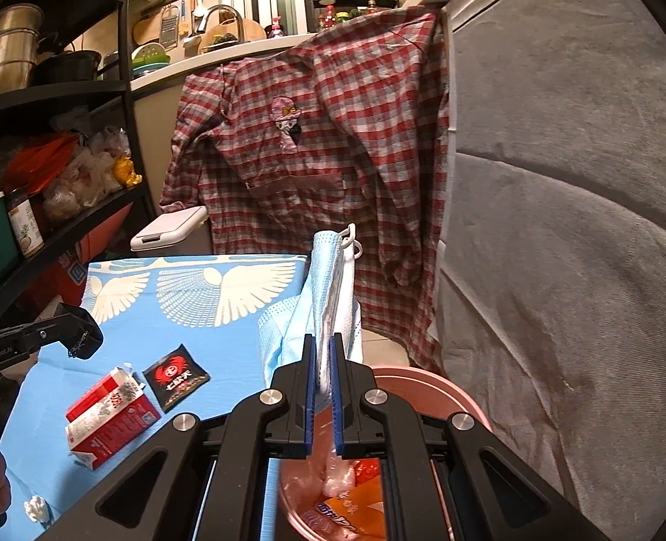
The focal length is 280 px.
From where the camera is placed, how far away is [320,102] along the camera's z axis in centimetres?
53.0

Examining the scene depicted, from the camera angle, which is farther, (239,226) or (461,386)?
(239,226)

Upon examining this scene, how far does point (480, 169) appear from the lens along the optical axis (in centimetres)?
30.0

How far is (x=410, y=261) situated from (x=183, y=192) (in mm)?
703

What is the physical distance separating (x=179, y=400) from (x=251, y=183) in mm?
622

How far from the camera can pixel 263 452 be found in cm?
5.7

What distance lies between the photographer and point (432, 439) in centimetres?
6.5

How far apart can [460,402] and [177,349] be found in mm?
371

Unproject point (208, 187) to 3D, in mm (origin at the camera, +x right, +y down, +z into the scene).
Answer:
(-374, -251, 762)

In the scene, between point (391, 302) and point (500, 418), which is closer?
point (500, 418)

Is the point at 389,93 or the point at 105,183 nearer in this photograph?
the point at 389,93

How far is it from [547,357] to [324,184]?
0.55m

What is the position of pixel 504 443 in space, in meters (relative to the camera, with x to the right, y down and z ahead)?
(0.200, 0.195, 0.231)

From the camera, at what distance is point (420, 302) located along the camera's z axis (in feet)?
1.90

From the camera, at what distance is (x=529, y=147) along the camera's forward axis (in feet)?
0.66

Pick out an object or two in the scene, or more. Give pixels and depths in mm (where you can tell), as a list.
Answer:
- pink bin [468, 405]
- blue table [213, 350]: 324 mm

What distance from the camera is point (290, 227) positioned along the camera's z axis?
78.4cm

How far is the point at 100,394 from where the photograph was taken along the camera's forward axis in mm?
220
